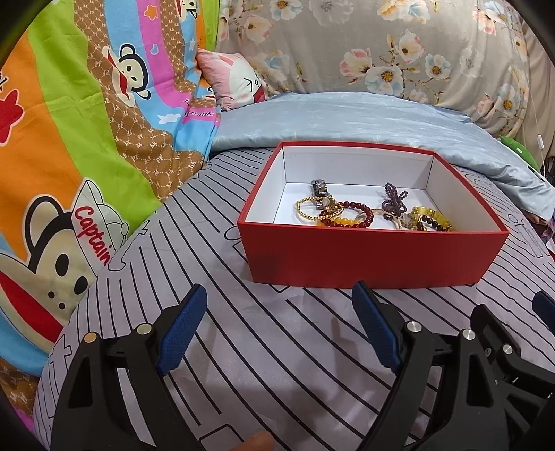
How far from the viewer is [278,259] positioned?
0.153 meters

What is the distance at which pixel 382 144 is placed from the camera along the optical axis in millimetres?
250

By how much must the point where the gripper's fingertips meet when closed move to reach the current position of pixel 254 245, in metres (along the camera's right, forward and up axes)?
(-0.016, 0.019, 0.021)

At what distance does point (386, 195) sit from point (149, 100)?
57.6cm

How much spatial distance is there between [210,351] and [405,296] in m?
0.161

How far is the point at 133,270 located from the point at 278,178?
0.205m

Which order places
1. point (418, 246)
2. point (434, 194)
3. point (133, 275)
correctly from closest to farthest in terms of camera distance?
point (418, 246) → point (133, 275) → point (434, 194)

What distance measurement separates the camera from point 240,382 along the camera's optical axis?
112 millimetres

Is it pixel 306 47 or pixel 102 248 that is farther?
pixel 306 47

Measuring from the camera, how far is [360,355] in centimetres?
11.9

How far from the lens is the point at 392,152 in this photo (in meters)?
0.251

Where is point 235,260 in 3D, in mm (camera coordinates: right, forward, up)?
(-40, 201, -34)

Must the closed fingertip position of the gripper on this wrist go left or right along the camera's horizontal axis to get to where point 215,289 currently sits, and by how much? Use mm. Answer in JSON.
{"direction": "left", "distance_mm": 54}

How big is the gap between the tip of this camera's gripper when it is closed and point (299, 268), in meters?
0.030

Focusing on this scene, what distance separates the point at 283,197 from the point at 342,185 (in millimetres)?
88

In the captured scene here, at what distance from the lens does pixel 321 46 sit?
2.594 ft

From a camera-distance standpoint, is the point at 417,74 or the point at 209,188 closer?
the point at 209,188

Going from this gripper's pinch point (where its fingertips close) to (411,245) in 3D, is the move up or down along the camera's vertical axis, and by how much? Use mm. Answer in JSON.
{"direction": "up", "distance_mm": 21}

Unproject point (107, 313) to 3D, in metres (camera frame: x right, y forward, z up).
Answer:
(-0.171, 0.149, -0.089)

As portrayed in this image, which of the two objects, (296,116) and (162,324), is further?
(296,116)

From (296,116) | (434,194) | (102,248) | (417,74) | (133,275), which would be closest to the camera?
(133,275)

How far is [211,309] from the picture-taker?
160 mm

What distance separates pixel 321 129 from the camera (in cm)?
42.6

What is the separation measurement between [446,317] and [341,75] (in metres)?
1.182

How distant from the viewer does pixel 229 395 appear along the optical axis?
10.4cm

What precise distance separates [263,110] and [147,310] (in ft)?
2.383

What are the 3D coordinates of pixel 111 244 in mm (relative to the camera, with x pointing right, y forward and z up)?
(-226, 227, -26)
